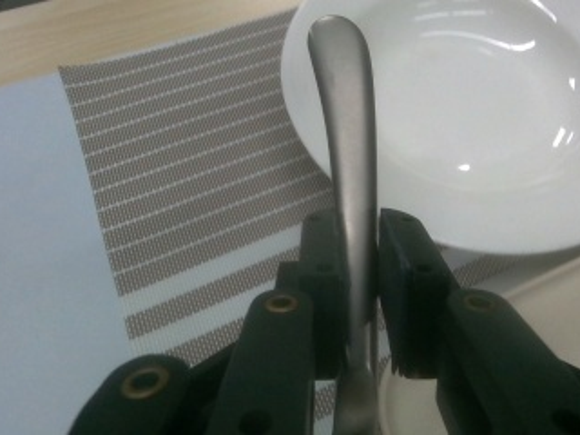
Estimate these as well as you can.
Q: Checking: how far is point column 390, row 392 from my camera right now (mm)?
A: 172 millimetres.
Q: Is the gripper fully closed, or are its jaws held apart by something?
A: Held apart by an object
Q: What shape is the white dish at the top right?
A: Round
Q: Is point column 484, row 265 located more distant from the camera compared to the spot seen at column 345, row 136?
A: Yes.
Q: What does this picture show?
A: A dark gripper holds a metal utensil above a table with a striped placemat and white dishware.
